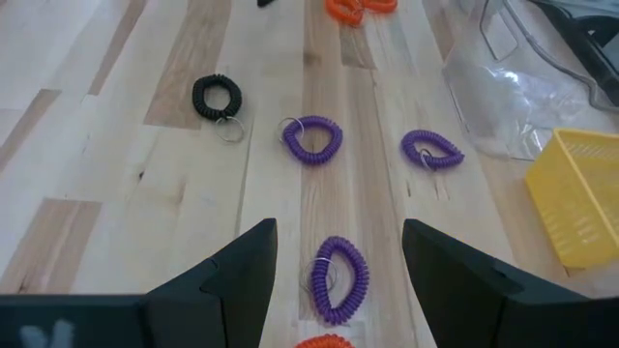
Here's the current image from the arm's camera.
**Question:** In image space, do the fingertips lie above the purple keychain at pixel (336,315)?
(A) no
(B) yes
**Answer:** B

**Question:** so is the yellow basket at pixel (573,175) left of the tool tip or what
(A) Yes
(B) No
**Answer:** B

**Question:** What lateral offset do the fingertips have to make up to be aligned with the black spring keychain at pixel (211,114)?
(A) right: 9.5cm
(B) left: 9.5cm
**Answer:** B

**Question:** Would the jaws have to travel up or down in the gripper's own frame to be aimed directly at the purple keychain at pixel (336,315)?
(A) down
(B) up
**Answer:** A

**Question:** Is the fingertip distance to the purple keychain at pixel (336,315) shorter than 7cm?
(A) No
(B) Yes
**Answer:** A

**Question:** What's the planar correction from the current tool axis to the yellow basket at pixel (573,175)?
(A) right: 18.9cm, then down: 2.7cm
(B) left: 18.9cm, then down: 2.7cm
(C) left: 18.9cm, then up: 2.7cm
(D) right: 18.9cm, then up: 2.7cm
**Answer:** A

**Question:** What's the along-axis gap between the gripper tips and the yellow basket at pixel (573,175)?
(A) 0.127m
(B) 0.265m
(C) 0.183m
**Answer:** A

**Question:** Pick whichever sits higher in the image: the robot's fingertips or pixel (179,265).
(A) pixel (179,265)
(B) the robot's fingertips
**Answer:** B

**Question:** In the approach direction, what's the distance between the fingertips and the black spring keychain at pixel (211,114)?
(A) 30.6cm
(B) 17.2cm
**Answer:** B

